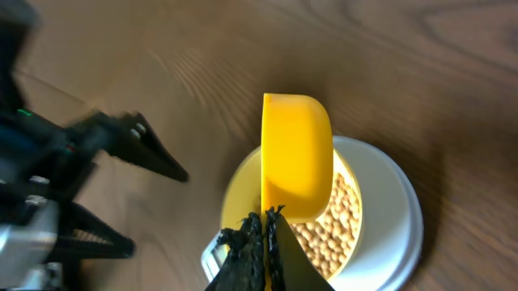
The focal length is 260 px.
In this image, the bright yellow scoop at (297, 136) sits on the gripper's right.
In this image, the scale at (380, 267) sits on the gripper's right.
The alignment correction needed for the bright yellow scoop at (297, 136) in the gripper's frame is 1.8 centimetres to the right and 2.5 centimetres up.
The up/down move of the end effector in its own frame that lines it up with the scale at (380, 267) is 8.6 centimetres down.
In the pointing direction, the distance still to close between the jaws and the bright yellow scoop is 3.7 centimetres.
